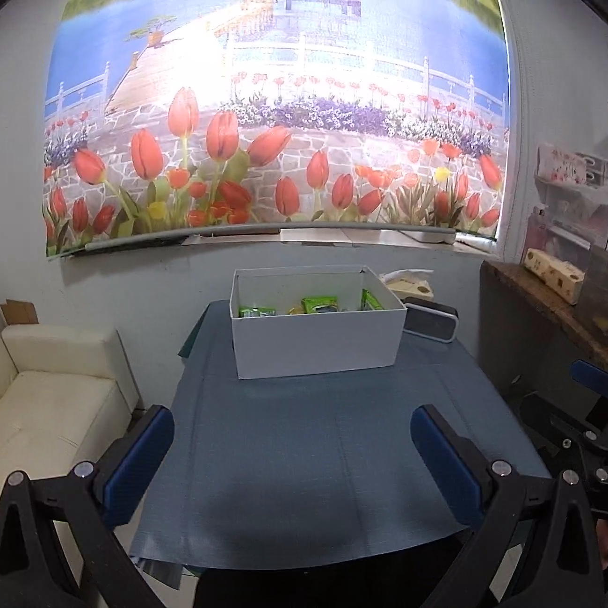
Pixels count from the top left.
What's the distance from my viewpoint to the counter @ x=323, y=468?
336 mm

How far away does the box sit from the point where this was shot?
462 mm

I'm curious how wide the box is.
281 mm

